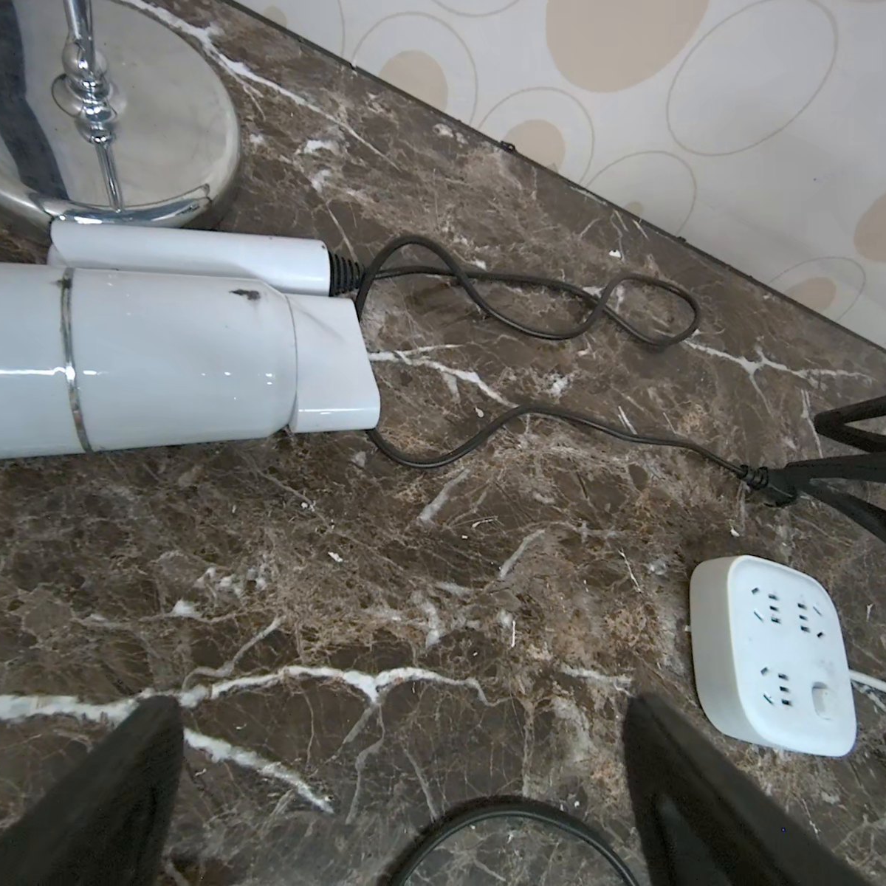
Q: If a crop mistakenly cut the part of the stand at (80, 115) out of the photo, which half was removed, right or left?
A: left
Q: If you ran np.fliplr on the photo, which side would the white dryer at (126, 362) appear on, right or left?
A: right
